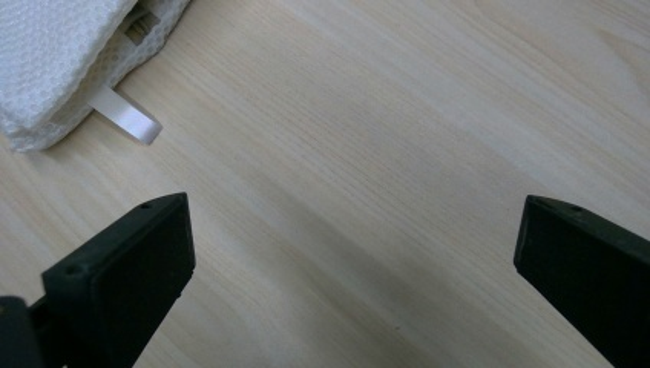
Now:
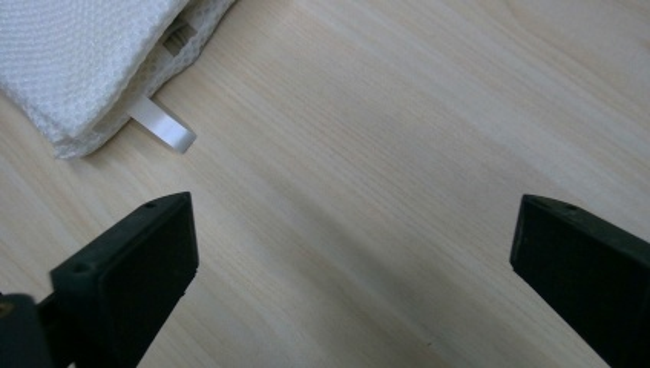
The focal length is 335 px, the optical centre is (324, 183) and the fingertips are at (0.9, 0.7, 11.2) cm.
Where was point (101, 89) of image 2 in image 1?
[57, 78]
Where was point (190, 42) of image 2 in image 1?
[154, 31]
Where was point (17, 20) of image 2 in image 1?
out of view
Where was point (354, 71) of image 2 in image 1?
[321, 59]
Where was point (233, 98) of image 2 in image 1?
[199, 88]
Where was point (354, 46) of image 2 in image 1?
[321, 35]
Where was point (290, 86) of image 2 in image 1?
[257, 75]
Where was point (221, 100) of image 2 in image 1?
[187, 90]
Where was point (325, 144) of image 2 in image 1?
[293, 134]
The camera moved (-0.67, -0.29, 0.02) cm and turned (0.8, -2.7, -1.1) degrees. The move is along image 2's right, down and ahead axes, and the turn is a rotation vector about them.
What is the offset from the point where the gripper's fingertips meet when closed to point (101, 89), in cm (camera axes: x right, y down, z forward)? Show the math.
Same point in image 1: (57, 78)
Lens distortion: small
Corrected for the turn = (57, 78) rotated by (-0.8, 2.7, 1.1) degrees = (85, 82)
Disparity in x = 85 - 101 = -16 px
Pixels from centre = 85 - 324 = -239 px
Depth = (focal length * move right - pixels from centre * move ahead) / disparity = (335 * (-0.67) - (-239) * 0.02) / (-16) = (-224.45 - (-4.78)) / (-16) = -219.67 / (-16) = 13.7 cm
Right of the camera = (x - centre x) * depth / focal length = (101 - 324) * 13.7 / 335 = -9.1 cm
Down from the camera = (y - centre y) * depth / focal length = (89 - 183) * 13.7 / 335 = -3.8 cm
Offset = (right, down, depth) - fingertips = (-9.1, -3.8, 13.7) - (0.9, 0.7, 11.2) = (-10.0, -4.5, 2.5) cm
Is that point where the fingertips would close? no
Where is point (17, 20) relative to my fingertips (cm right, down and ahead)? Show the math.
Same point in image 1: out of view, so can't triangulate
Estimated depth ~ 16.3 cm
Right of the camera = (x - centre x) * depth / focal length = (17 - 324) * 16.3 / 335 = -14.9 cm
Down from the camera = (y - centre y) * depth / focal length = (20 - 183) * 16.3 / 335 = -7.9 cm
Offset = (right, down, depth) - fingertips = (-14.9, -7.9, 16.3) - (0.9, 0.7, 11.2) = (-15.8, -8.6, 5.1) cm
Is that point where the fingertips would close? no
